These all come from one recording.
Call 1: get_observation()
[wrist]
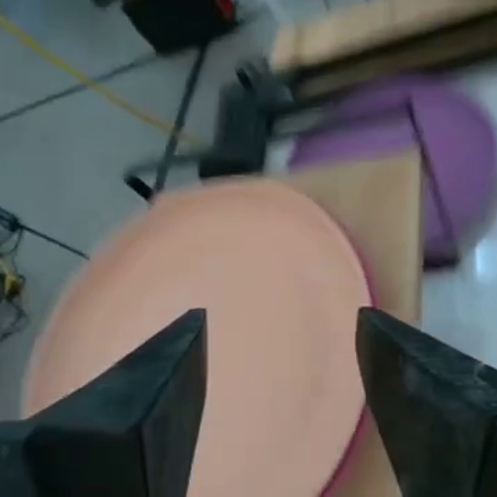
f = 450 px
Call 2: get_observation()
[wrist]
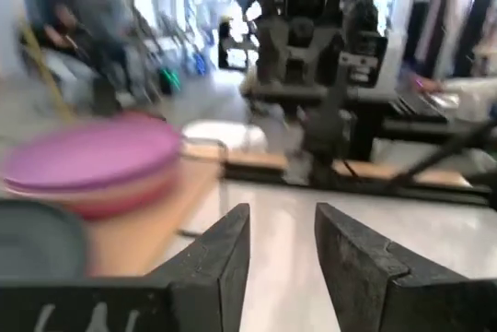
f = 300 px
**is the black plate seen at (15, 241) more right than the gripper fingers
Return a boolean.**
false

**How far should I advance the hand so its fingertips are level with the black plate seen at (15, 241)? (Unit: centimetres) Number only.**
13.3

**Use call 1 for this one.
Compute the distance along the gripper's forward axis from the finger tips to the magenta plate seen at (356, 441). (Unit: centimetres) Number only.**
4.9

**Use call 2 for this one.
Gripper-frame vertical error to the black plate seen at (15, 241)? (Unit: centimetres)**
down by 10.0

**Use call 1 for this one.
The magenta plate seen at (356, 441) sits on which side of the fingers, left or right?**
right

